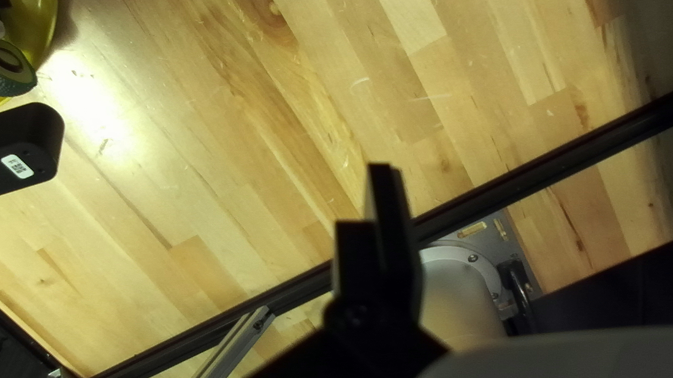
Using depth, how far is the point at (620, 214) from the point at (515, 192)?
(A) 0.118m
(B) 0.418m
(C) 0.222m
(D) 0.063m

(A)

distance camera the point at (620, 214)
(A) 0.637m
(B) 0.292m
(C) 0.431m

(A)

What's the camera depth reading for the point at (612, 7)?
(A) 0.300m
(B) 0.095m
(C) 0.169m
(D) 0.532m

(D)

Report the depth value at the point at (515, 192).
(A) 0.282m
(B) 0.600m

(B)

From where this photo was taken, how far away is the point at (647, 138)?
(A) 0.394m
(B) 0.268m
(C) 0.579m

(C)

